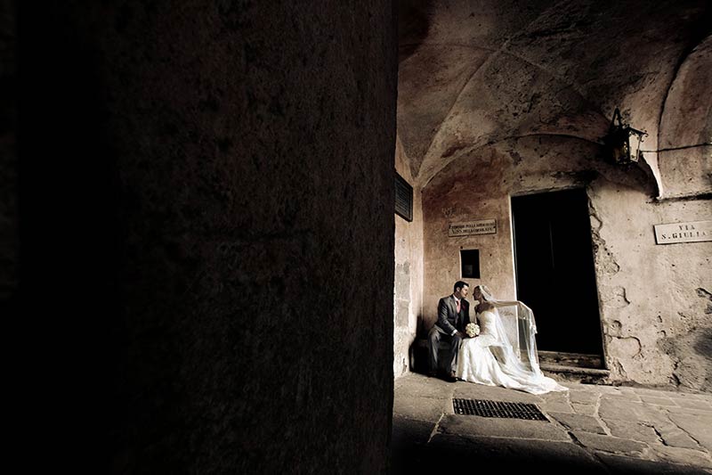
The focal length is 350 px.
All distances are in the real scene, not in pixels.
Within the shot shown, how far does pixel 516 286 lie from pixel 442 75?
11.0 feet

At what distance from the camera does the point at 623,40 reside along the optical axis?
150 inches

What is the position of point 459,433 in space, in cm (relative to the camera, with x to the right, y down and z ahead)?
(83, 156, 278)

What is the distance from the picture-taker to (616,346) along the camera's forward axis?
15.4 ft

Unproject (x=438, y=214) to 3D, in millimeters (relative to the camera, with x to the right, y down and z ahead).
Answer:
(1407, -395, 5945)

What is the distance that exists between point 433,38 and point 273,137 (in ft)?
13.1

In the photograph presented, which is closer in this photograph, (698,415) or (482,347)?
(698,415)

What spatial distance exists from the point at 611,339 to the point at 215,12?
5.90m

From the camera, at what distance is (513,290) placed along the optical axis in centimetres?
523

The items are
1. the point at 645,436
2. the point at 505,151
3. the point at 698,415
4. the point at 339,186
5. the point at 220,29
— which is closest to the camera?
the point at 220,29

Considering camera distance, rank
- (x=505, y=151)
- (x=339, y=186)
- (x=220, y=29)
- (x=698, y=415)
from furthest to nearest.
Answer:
1. (x=505, y=151)
2. (x=698, y=415)
3. (x=339, y=186)
4. (x=220, y=29)

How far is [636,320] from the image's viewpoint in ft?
15.3

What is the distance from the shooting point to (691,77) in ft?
13.5

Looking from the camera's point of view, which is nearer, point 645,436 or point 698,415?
point 645,436

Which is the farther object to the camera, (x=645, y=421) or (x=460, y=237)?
(x=460, y=237)

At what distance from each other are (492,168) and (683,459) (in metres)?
4.27

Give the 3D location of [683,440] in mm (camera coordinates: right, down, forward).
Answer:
(2583, 1602, 2748)

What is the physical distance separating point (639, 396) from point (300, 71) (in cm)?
538

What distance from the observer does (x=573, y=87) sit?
14.8 ft

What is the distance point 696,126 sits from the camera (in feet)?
14.6

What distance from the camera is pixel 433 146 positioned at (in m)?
5.54

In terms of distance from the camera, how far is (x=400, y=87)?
4.57 metres

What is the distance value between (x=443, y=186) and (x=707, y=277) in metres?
3.58
